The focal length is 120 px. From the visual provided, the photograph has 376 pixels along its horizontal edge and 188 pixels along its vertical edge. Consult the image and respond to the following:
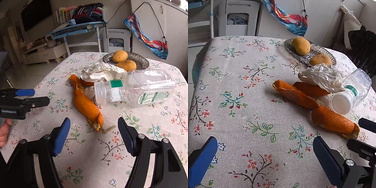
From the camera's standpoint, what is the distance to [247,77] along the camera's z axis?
0.624 feet

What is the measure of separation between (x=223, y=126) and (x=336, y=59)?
1.290ft

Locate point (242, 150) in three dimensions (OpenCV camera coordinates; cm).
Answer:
(-4.3, 6.3, 11.6)

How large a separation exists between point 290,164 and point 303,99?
93 mm

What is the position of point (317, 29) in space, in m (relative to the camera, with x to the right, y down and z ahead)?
(0.419, -0.725, 1.165)

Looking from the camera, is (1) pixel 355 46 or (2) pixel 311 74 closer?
(2) pixel 311 74

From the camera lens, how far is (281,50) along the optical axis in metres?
0.283

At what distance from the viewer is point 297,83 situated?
0.634 ft

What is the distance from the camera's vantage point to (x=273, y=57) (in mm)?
254

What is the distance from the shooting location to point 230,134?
0.402 feet

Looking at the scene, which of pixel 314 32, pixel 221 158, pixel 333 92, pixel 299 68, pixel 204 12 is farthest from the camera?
pixel 314 32

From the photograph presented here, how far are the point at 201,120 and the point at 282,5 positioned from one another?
3.734 feet

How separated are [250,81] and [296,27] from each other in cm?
108.0

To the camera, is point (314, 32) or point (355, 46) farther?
point (314, 32)

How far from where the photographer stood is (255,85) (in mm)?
185

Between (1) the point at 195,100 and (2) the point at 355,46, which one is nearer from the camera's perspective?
(1) the point at 195,100

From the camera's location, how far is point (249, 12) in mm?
849

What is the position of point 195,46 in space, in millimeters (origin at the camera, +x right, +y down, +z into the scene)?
(-874, -525, 919)

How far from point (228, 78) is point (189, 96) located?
634 mm

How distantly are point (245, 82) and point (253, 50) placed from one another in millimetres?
104

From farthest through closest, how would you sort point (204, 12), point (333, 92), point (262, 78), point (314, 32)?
point (314, 32)
point (204, 12)
point (262, 78)
point (333, 92)

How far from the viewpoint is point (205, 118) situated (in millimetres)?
122

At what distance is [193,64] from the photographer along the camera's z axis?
34.1cm
